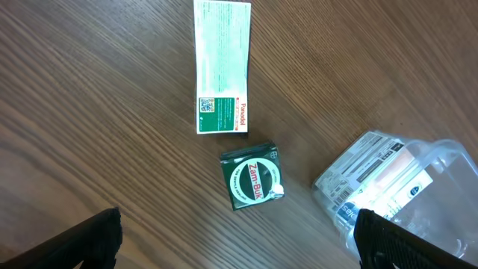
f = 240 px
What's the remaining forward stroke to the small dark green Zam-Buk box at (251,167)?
14.4 centimetres

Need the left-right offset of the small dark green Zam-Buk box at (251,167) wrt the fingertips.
Right 1.2 centimetres

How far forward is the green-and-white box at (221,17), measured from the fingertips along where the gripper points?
16.6 centimetres

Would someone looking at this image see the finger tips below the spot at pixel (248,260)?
No

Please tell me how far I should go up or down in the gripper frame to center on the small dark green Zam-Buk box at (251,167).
Down 7.0 centimetres

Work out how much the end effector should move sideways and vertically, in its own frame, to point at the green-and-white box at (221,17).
Left 1.6 centimetres / up 7.1 centimetres

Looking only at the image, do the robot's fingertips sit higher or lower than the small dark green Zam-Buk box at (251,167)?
Lower

